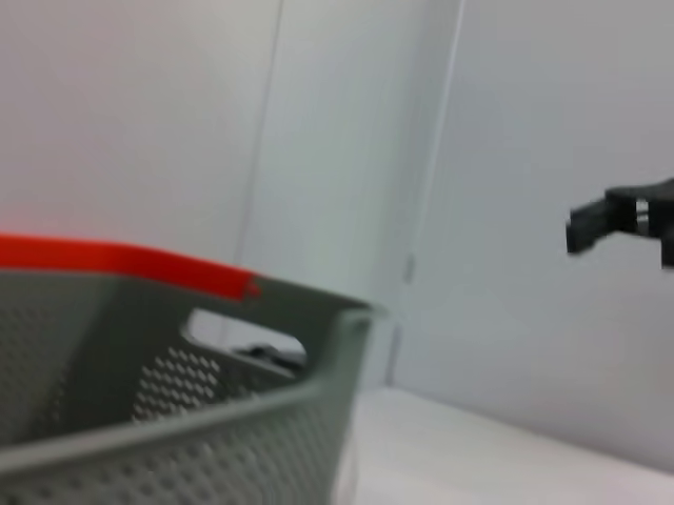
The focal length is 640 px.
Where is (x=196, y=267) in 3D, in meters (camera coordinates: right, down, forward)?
(-0.102, 0.008, 0.486)

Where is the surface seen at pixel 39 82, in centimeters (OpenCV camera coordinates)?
(-19.8, -11.9, 44.1)

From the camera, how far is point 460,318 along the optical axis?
927mm

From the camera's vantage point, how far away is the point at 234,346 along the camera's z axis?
673 mm

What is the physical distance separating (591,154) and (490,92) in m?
0.17

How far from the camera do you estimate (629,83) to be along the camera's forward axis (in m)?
0.82

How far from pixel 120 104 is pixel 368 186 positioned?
1.270 ft

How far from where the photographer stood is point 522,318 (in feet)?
2.90

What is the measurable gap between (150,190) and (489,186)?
0.53 meters

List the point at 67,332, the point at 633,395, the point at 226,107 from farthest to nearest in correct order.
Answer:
the point at 633,395 → the point at 226,107 → the point at 67,332

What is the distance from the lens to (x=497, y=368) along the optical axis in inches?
35.47

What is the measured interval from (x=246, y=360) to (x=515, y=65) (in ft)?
2.08

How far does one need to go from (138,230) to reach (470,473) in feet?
1.37

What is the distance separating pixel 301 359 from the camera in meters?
0.52

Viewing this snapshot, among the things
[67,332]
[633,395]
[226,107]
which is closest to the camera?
[67,332]

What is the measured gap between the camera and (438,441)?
2.505ft

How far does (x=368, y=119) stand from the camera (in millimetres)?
789

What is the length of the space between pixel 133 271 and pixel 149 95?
0.466 feet

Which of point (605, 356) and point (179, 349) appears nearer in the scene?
point (179, 349)

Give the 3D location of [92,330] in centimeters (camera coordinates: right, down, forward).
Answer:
(-18.2, 5.7, 49.4)

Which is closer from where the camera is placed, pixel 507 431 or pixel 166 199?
pixel 166 199

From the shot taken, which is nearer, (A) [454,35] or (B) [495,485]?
(B) [495,485]

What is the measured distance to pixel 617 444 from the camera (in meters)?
0.83
